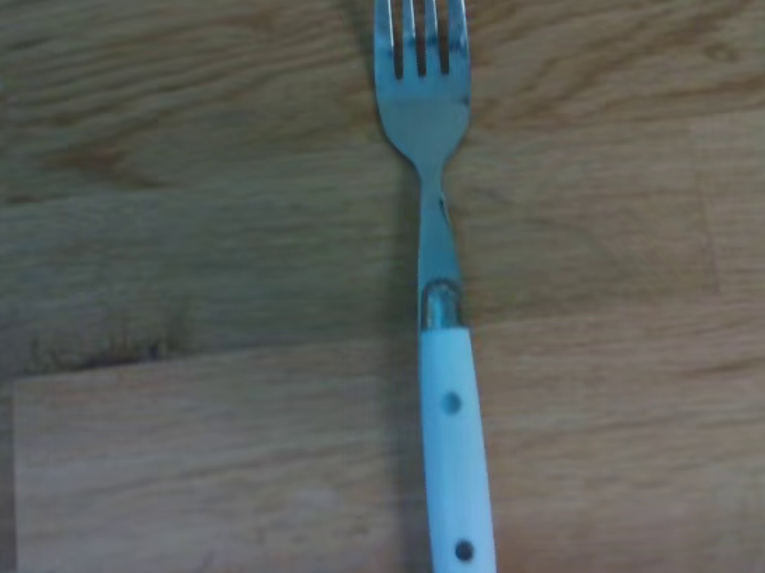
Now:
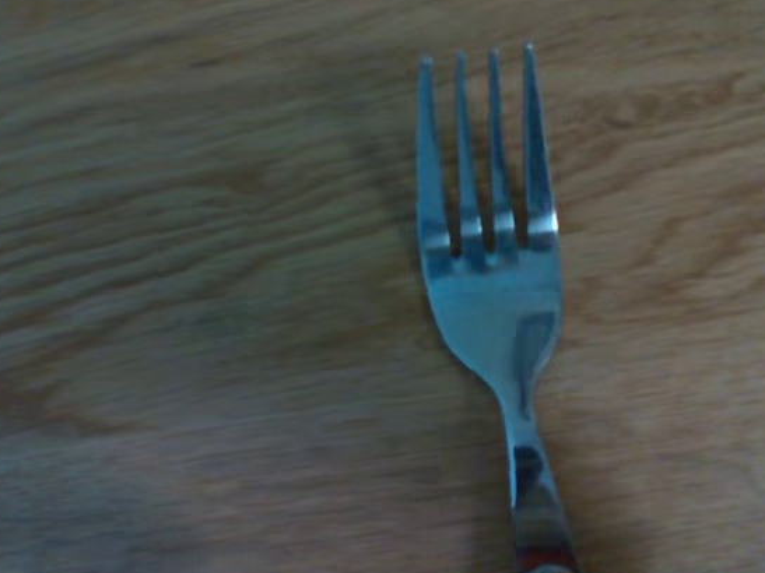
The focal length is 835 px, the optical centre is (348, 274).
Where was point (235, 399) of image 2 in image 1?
[241, 169]
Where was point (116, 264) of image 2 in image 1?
[166, 76]
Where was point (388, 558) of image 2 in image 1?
[336, 277]
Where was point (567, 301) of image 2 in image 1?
[473, 114]
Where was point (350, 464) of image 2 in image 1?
[315, 216]
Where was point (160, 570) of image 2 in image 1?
[183, 277]
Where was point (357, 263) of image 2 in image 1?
[330, 83]
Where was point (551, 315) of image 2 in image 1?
[461, 115]
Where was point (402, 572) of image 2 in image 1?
[345, 287]
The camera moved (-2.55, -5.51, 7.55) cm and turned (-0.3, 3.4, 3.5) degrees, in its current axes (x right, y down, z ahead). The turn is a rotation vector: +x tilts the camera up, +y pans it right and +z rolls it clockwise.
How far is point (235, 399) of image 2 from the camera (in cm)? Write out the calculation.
In image 1: (241, 169)
Lens distortion: small
Without the rotation = (241, 169) rotated by (0.3, -3.4, -3.5) degrees = (184, 172)
Shift in y = 172 - 399 = -227 px
Pixels from centre = 172 - 274 = -102 px
Depth = (focal length * move down - pixels from centre * move ahead) / shift = (835 * (-5.51) - (-102) * 7.55) / (-227) = (-4600.85 - (-770.1)) / (-227) = -3830.75 / (-227) = 16.9 cm
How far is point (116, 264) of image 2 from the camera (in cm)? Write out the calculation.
In image 1: (166, 76)
Lens distortion: small
Without the rotation = (166, 76) rotated by (0.3, -3.4, -3.5) degrees = (101, 82)
Shift in y = 82 - 264 = -182 px
Pixels from centre = 82 - 274 = -192 px
Depth = (focal length * move down - pixels from centre * move ahead) / shift = (835 * (-5.51) - (-192) * 7.55) / (-182) = (-4600.85 - (-1449.6)) / (-182) = -3151.25 / (-182) = 17.3 cm
